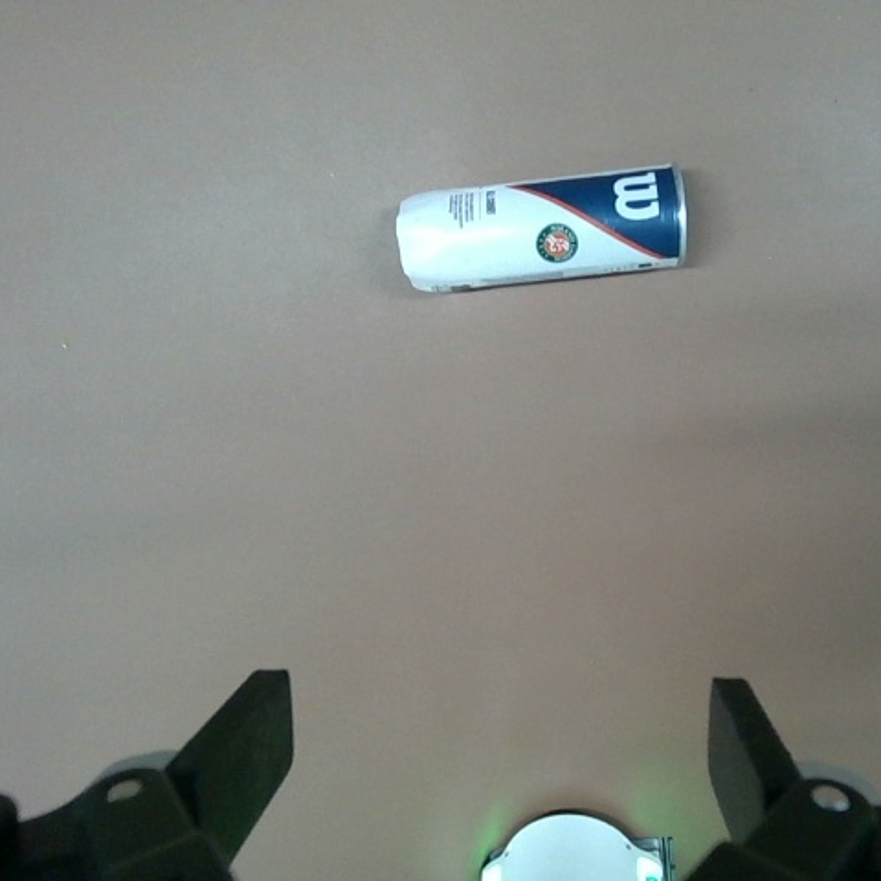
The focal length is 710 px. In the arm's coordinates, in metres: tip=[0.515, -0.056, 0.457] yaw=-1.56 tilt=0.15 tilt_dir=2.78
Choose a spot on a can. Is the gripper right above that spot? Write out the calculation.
Can: pixel (608, 221)
Where the gripper would land: (563, 400)
Offset right in the picture ~ 0.038 m
Offset up in the picture ~ 0.142 m
Picture right, in the arm's axes = (cos(yaw), sin(yaw)) = (cos(-1.56), sin(-1.56)) = (0.011, -1.000)
Picture up, in the arm's axes = (-sin(yaw), cos(yaw)) = (1.000, 0.011)
Move = offset right * picture right + offset up * picture up = 0.038 * (0.011, -1.000) + 0.142 * (1.000, 0.011) = (0.142, -0.036) m
Target = tip + move = (0.515, -0.056) + (0.142, -0.036) = (0.657, -0.092) m
Distance to move = sqrt(0.142**2 + (-0.036)**2) = 0.146 m
Lined up (within 0.02 m)? 0.146 >= 0.02, so no
